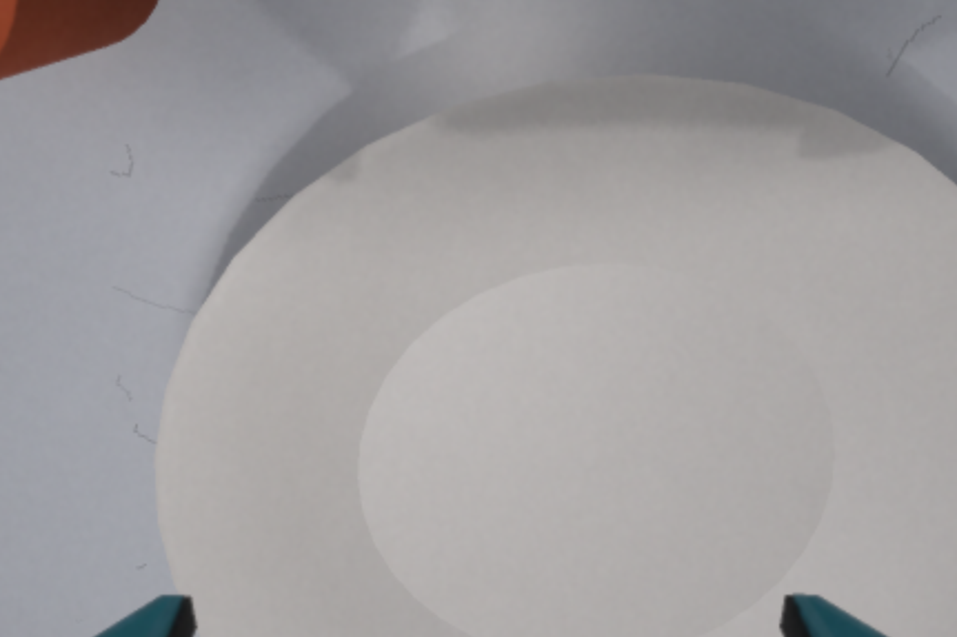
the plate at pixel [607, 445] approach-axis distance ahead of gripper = 94 millimeters
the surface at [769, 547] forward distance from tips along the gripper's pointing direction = 94 millimeters
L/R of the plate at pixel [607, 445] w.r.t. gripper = right
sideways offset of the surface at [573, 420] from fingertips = right 23 millimeters
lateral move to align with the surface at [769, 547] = right 77 millimeters
